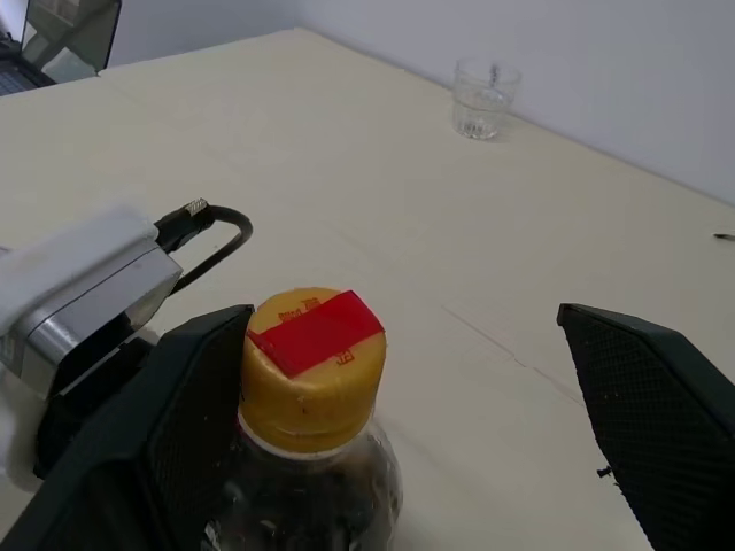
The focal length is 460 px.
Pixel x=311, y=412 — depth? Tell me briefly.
The depth at pixel x=311, y=412 is 89 millimeters.

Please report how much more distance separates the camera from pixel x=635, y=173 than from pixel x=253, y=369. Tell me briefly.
Relative to pixel x=253, y=369, pixel x=635, y=173 is further back by 483 millimeters.

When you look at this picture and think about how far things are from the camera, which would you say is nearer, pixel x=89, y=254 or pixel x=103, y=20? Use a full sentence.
Looking at pixel x=89, y=254 and pixel x=103, y=20, the camera sits closer to pixel x=89, y=254.

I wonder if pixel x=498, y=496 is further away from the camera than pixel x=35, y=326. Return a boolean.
True

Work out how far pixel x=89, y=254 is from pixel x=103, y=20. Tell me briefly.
From pixel x=89, y=254 to pixel x=103, y=20 it is 899 millimeters.

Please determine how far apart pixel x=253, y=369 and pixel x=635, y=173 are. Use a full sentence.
Taking depth into account, pixel x=253, y=369 and pixel x=635, y=173 are 628 millimeters apart.

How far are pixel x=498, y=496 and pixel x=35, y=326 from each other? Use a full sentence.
The direct distance between pixel x=498, y=496 and pixel x=35, y=326 works out to 259 millimeters.

